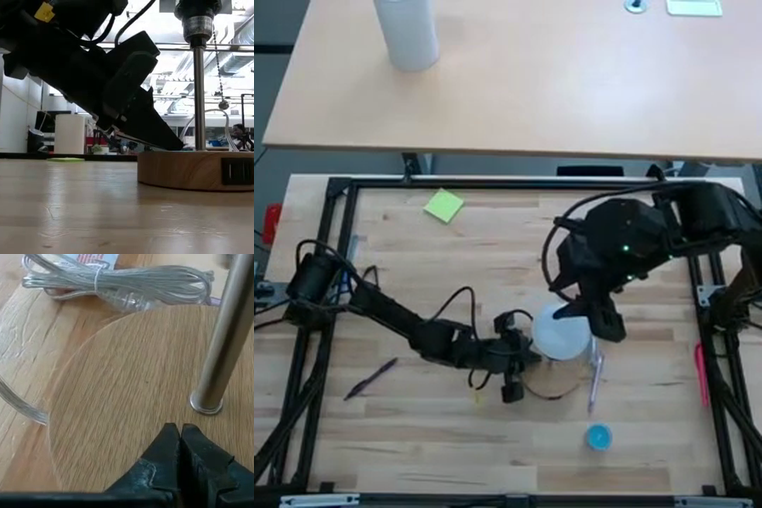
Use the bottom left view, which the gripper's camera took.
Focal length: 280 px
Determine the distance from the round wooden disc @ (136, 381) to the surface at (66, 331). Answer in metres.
Just about 0.084 metres.
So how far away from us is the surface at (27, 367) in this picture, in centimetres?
Estimated at 17.4 centimetres.
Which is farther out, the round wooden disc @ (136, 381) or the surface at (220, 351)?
The round wooden disc @ (136, 381) is the more distant one.
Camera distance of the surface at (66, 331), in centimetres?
That's 19.1 centimetres.
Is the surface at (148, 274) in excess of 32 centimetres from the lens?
no
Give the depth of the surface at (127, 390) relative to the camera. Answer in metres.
Around 0.125 metres.
